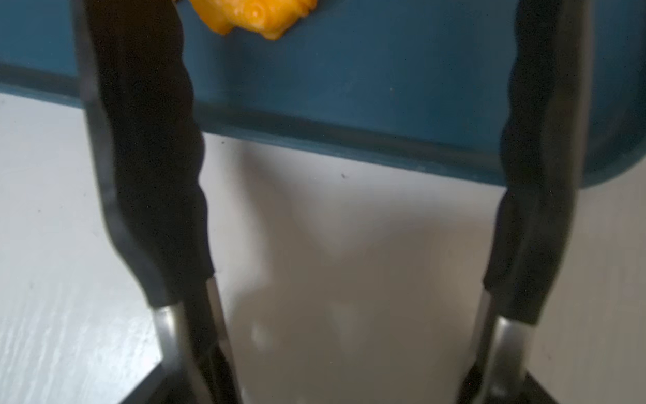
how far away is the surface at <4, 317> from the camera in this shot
11.8 cm.

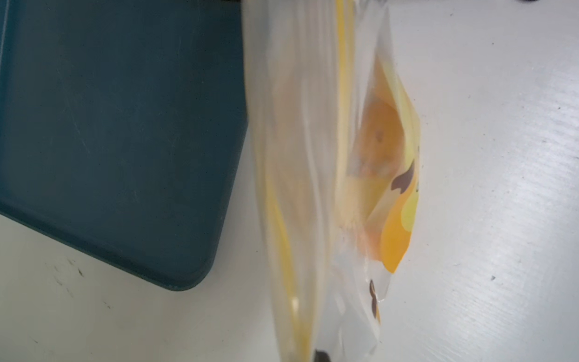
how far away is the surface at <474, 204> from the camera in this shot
20.9 cm.

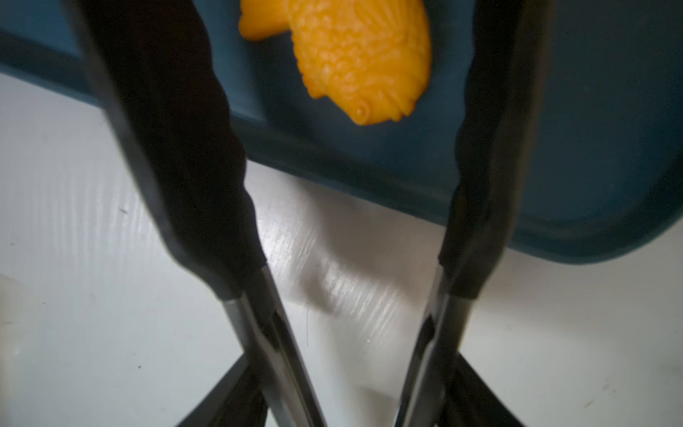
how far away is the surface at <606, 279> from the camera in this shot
11.1 cm.

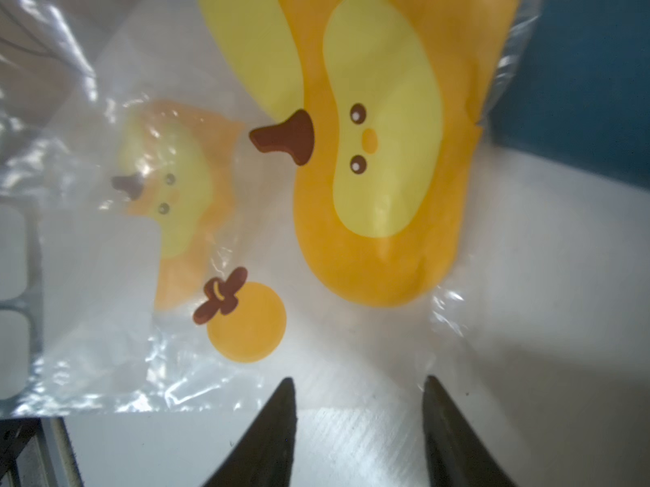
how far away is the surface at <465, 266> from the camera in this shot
13.0 cm.

